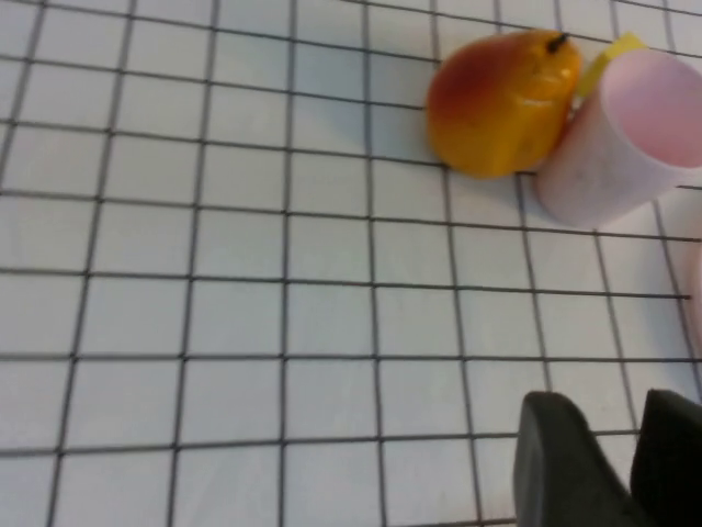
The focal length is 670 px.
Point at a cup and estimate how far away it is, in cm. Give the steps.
Position in the image: (621, 138)
Opposite edges: (577, 112), (683, 181)
Size in the image = sqrt((683 - 577)^2 + (181 - 112)^2) = 126 px
True size ≈ 6.8 cm
Depth = focal length * true size / size in the image = 670 * 6.8 / 126 = 36.2 cm
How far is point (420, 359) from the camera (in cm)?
37.2
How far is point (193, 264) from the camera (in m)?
0.365
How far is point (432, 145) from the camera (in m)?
0.424
